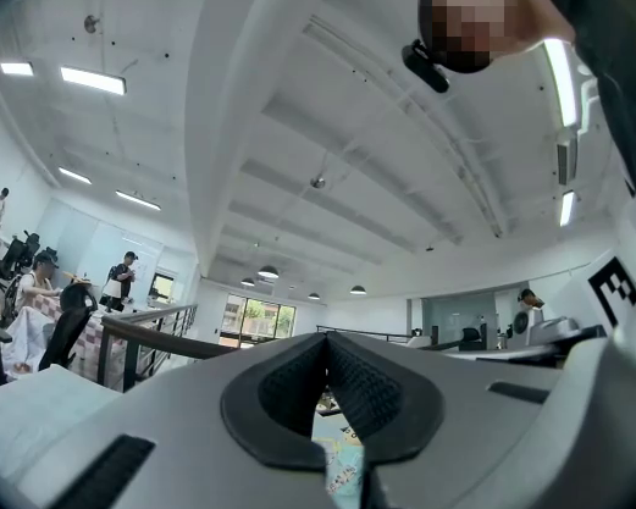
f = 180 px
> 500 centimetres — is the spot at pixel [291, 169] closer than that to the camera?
Yes.
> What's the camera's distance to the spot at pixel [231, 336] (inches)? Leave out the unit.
241.2
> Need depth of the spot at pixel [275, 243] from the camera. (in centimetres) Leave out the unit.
608.5
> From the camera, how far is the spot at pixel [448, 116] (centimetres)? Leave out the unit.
151.7
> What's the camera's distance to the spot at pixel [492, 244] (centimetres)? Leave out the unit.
383.5
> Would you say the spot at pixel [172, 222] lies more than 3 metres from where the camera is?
Yes.
